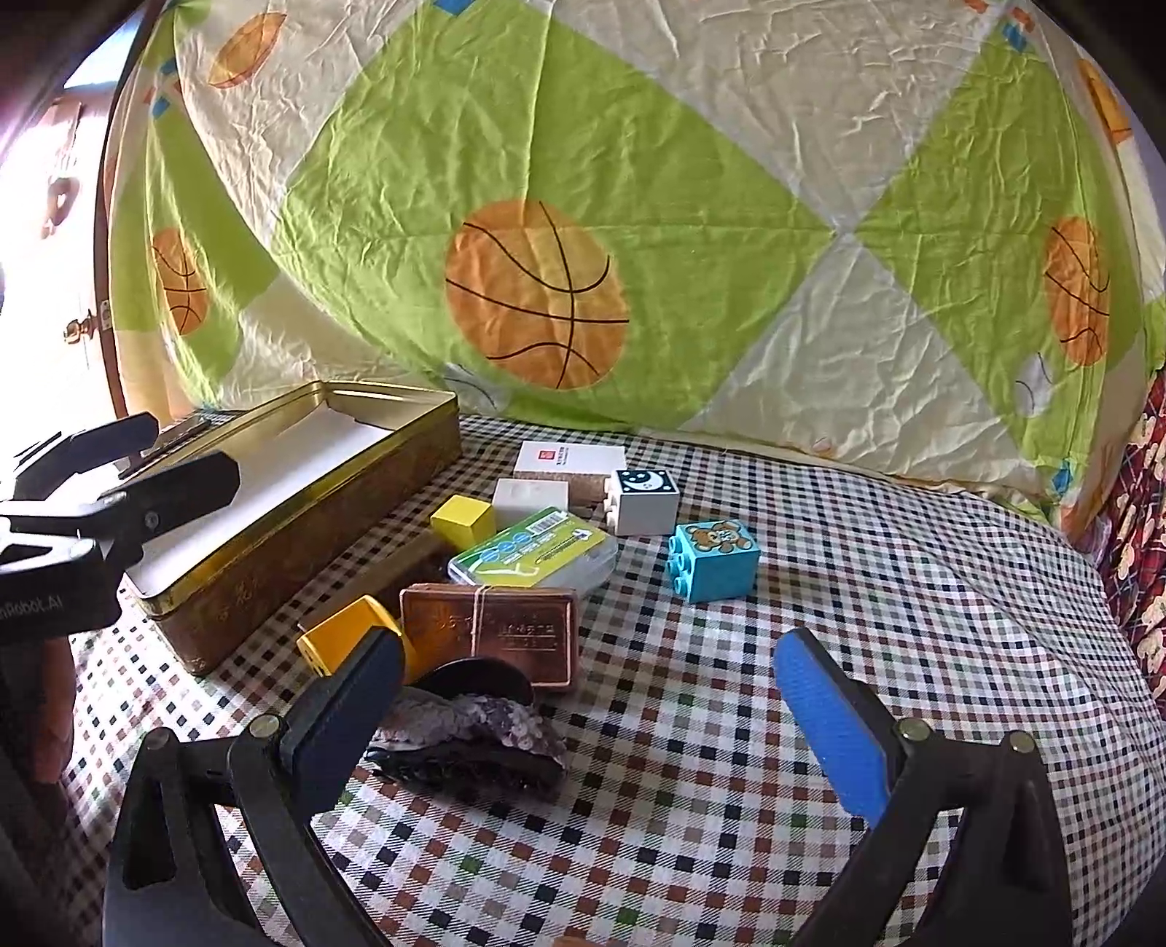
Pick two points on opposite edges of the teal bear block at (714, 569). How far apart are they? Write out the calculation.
Real size ≈ 4.2 cm
Opposite edges: (708, 521), (718, 599)
Size in the image = √((718 - 708)² + (599 - 521)²) = 79 px
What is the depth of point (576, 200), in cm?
28.1
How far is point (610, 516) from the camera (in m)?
0.278
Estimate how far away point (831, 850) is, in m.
0.110
